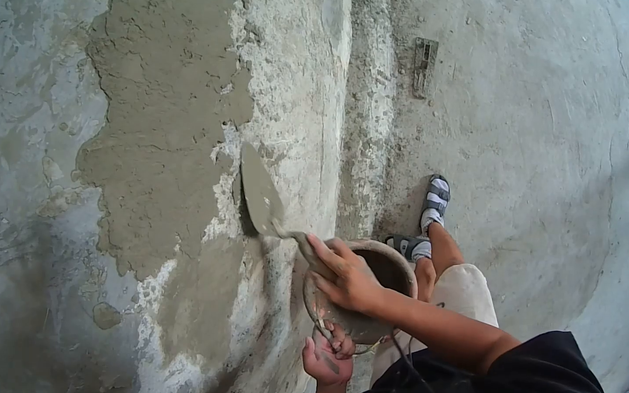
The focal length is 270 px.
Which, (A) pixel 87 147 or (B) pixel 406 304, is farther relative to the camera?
(B) pixel 406 304

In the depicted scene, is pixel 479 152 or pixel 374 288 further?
pixel 479 152

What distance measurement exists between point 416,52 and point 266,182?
999 mm

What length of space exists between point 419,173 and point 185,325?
1.087m

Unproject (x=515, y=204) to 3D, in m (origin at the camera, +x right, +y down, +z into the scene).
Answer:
(0.937, 0.037, 1.003)

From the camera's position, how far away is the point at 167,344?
276 millimetres

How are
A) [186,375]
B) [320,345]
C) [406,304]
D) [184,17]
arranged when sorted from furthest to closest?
[320,345]
[406,304]
[186,375]
[184,17]

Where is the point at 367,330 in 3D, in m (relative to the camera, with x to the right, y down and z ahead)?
(0.142, 0.352, 0.642)

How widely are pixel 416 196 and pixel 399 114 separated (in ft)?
1.221

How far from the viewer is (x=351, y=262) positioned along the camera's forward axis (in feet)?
1.378

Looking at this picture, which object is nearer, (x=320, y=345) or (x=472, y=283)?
(x=320, y=345)

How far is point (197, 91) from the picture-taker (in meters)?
0.286

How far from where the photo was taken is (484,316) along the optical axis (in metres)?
0.471

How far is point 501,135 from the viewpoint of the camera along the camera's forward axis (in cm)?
96.9

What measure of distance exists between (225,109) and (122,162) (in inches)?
6.99

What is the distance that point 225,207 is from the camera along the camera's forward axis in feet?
1.241

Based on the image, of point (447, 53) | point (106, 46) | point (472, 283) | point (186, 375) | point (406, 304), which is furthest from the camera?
point (447, 53)

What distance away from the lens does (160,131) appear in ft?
0.796

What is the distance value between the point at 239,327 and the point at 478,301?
537 mm

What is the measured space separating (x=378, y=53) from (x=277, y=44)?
0.768 m

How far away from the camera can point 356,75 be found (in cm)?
107.6

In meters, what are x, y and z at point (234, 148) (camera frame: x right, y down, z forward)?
(-0.120, -0.072, 0.387)

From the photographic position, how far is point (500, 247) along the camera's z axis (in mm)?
1070
